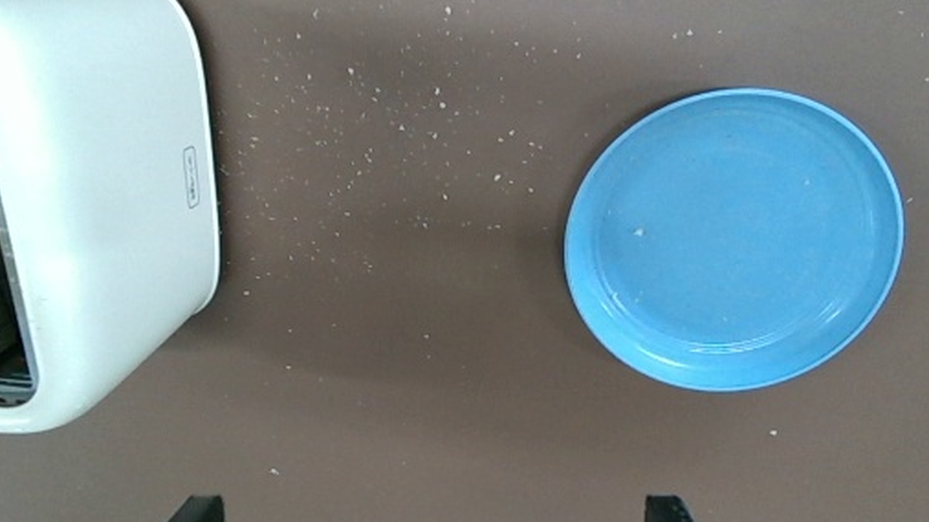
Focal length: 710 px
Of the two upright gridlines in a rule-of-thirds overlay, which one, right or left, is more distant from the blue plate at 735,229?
left

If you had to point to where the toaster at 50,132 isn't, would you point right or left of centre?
right

